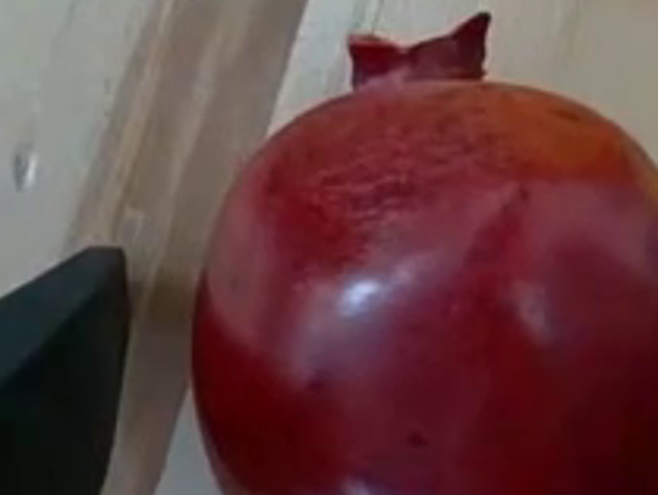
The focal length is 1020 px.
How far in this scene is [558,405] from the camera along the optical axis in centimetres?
7.6

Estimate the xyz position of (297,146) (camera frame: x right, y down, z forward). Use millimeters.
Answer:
(-3, -9, 85)

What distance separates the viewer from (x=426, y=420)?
75mm

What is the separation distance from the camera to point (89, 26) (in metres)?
0.110

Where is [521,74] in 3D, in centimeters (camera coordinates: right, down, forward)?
(2.2, -2.1, 11.9)

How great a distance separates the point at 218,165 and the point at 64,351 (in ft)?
0.107

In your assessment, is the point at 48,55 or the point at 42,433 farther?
the point at 48,55

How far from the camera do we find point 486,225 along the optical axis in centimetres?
7.7

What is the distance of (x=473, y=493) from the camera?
75 millimetres

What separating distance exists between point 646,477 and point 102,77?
68 millimetres

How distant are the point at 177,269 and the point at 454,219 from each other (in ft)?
0.143

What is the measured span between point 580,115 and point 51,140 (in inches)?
2.21

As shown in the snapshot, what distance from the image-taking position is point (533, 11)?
0.120m

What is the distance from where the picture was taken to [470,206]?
0.077 metres

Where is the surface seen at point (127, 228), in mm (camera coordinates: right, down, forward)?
(-22, -2, 111)

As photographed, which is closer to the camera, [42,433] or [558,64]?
[42,433]

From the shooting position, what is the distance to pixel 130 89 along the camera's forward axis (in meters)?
0.111

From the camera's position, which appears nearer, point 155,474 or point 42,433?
point 42,433

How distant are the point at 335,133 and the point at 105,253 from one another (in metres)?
0.034

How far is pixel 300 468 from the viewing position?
0.079 meters

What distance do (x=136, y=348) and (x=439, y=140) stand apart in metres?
0.046
